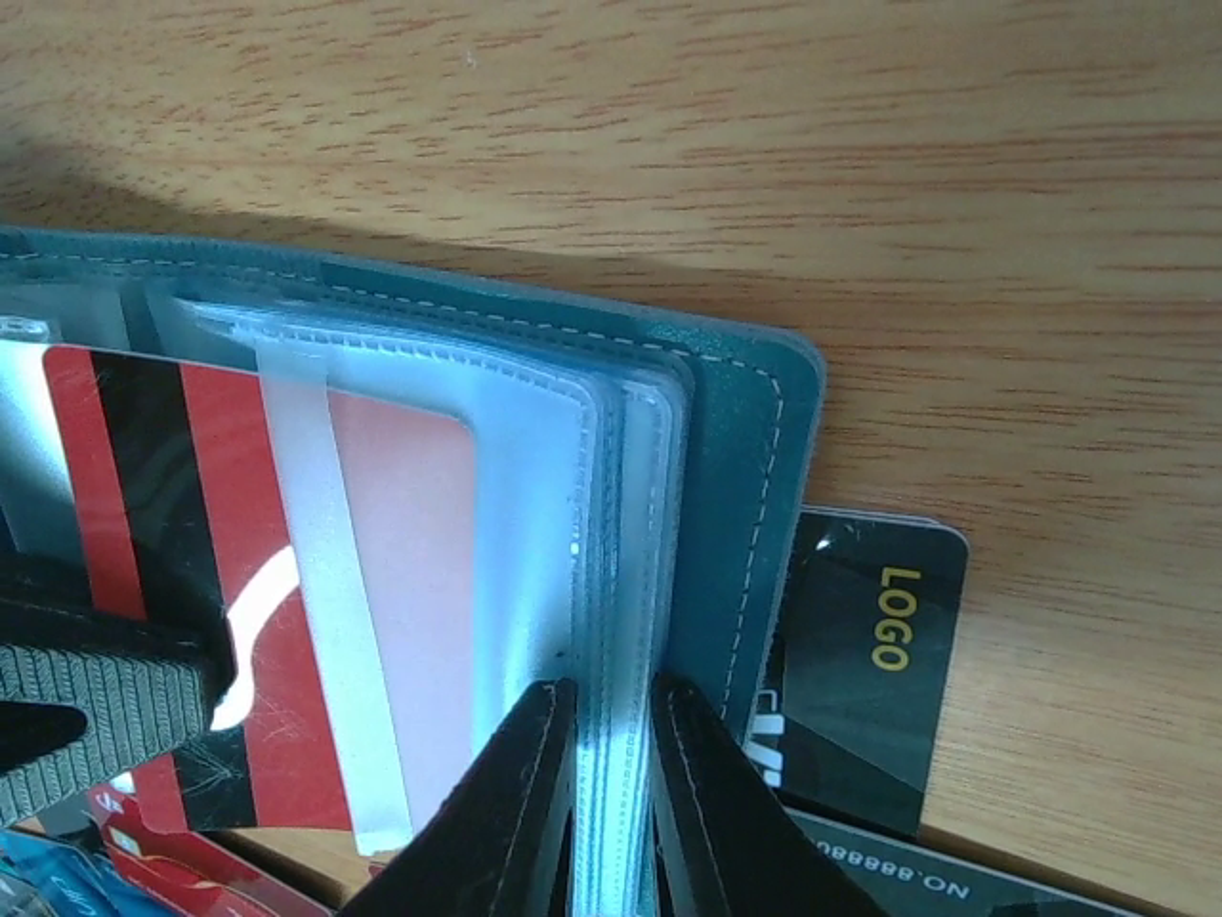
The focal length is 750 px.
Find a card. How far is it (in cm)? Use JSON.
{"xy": [860, 660], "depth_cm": 9.0}
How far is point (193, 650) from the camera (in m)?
0.107
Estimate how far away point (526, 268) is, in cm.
8.1
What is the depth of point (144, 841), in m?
0.204
